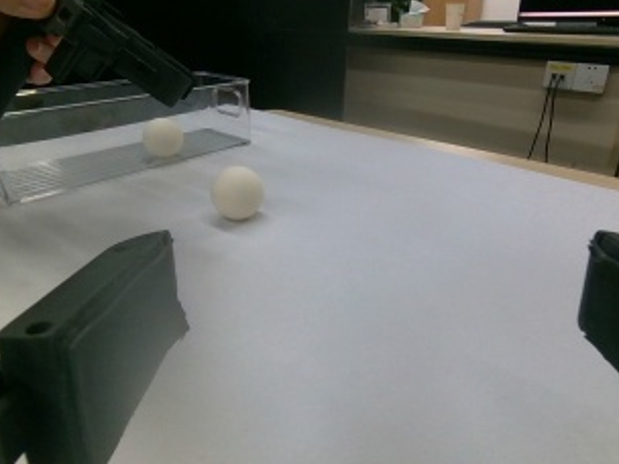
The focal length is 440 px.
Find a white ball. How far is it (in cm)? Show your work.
Location: (237, 186)
Opposite edges: (218, 212), (256, 175)
Size in pixels = √((256 - 218)² + (212 - 175)²) = 53 px
Physical size ≈ 3.9 cm
Depth = focal length × physical size / size in pixels = 440 × 3.9 / 53 = 32.4 cm
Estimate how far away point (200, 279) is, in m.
0.264
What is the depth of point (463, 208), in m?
0.356
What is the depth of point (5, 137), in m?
0.336
